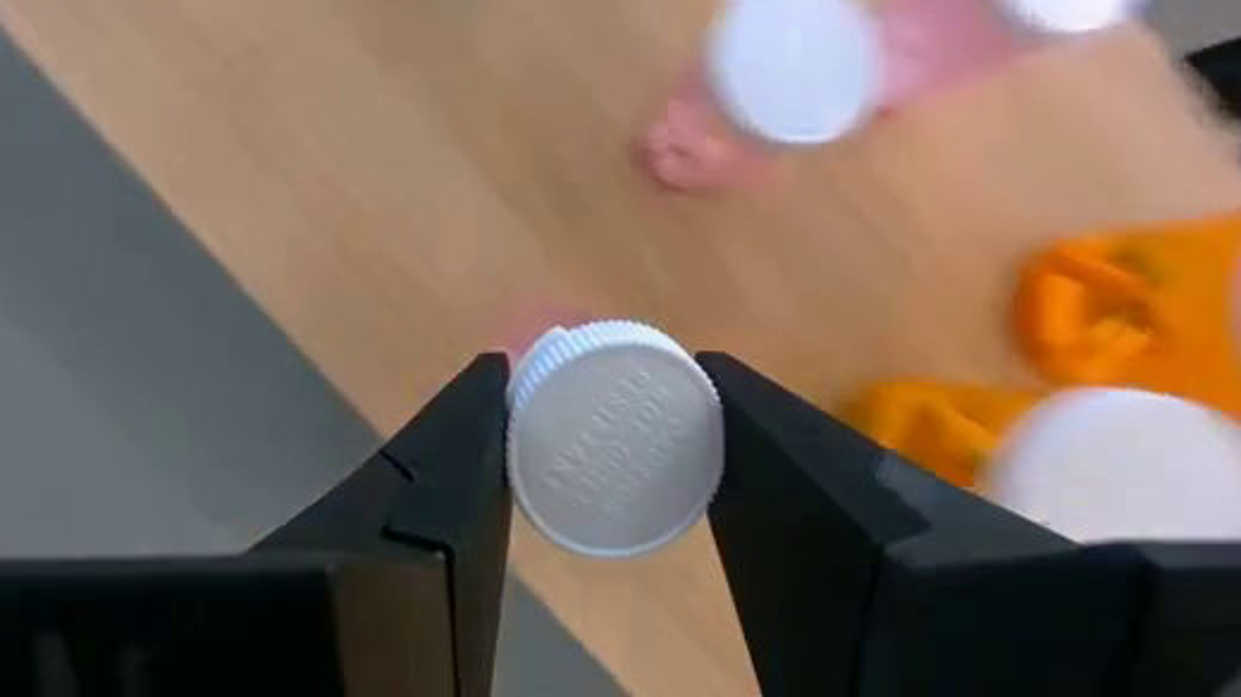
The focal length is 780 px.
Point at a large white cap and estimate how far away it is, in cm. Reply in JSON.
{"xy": [614, 438], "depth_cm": 8.4}
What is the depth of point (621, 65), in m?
0.17
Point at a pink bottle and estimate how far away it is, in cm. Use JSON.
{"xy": [810, 63], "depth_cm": 11.3}
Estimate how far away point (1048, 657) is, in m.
0.04
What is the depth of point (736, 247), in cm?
17.5
